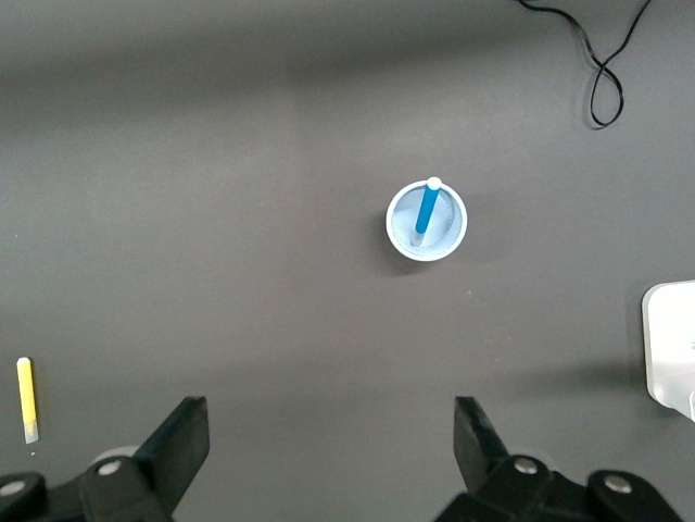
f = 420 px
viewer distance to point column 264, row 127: 0.575 m
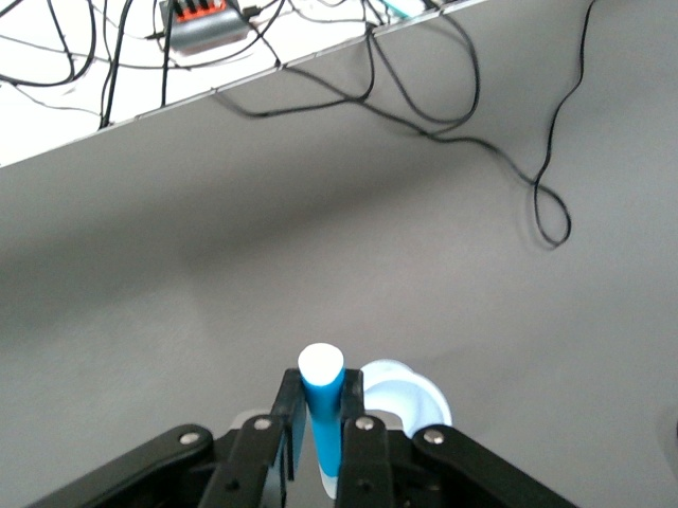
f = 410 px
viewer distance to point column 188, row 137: 0.474 m
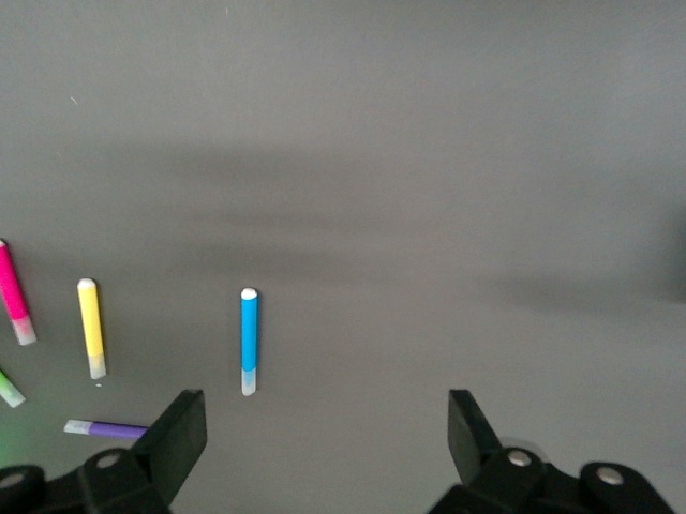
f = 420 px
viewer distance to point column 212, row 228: 0.393 m
